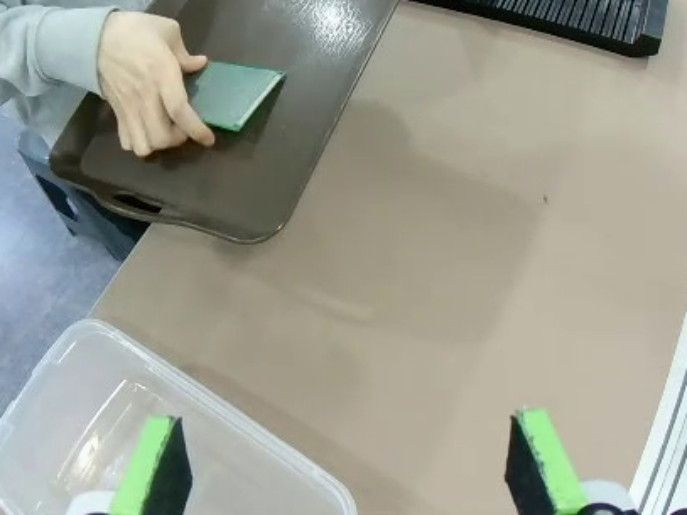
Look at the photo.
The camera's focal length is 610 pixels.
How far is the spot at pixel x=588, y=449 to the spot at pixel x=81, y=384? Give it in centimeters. 49.2 centimeters.
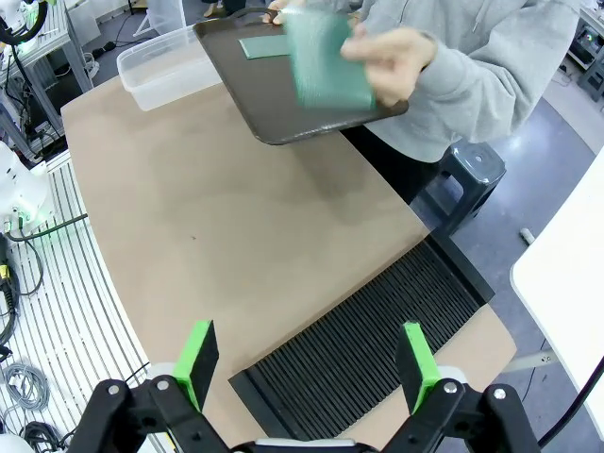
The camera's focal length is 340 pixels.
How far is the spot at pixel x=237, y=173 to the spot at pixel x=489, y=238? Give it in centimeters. 151.4 centimeters.
